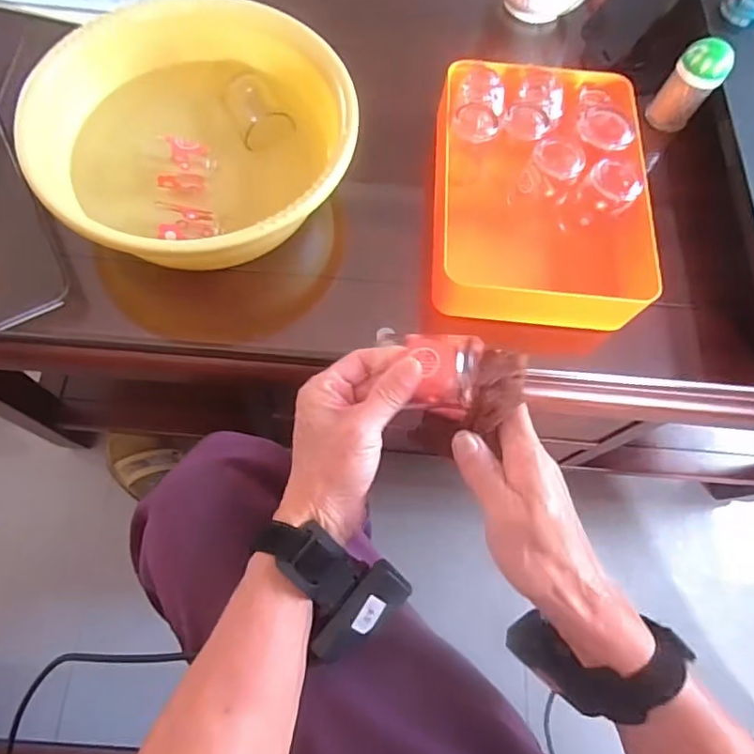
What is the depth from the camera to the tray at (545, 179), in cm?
54.5
